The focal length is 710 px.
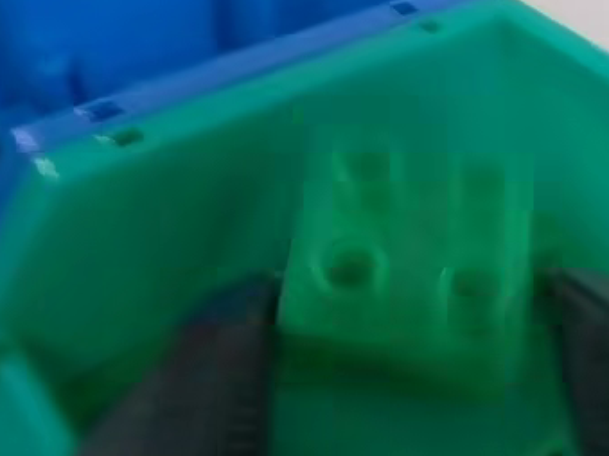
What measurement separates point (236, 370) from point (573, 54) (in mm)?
155

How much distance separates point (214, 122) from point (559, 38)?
3.97 inches

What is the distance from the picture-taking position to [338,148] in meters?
0.10

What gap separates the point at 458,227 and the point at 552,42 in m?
0.12

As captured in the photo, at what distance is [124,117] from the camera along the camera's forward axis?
0.16 meters

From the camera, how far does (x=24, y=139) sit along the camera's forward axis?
150 mm

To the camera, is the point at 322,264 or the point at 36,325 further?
the point at 36,325

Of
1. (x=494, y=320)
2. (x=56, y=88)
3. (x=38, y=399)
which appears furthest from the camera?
(x=56, y=88)

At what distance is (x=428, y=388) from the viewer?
89 millimetres

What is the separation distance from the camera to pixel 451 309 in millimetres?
87

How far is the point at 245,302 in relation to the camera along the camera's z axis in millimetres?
84

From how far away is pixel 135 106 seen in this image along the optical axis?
0.16 m

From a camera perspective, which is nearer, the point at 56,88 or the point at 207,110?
the point at 207,110

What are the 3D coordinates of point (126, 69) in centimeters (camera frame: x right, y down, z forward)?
(-6.5, -5.9, 27.5)

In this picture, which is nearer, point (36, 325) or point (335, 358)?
point (335, 358)

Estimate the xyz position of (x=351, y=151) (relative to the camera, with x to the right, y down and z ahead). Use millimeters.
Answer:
(7, -11, 103)

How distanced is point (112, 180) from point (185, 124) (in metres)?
0.02

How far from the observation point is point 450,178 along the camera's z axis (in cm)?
9.9

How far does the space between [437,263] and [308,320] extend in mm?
18

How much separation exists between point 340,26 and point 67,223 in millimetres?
86

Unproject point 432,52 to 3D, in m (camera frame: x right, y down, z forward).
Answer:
(0.034, -0.046, 0.186)

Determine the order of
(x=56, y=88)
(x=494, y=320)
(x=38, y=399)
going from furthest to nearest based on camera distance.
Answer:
(x=56, y=88), (x=38, y=399), (x=494, y=320)

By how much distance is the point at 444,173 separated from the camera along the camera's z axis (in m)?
0.10
